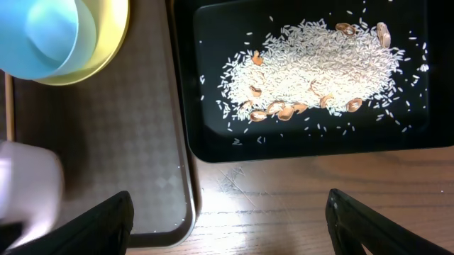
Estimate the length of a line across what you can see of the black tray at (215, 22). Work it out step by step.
Physical size: about 28.5 cm
Edges: (178, 81), (447, 81)
Size in the image = 447 - 178 = 269 px
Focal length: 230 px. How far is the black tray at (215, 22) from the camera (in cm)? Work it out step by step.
Distance = focal length * physical size / size in the image = 230 * 28.5 / 269 = 24.4 cm
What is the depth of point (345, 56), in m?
0.249
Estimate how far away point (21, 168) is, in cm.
23.3
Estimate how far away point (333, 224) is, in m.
0.091
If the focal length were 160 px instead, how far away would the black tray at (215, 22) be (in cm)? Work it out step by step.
Distance = focal length * physical size / size in the image = 160 * 28.5 / 269 = 17.0 cm
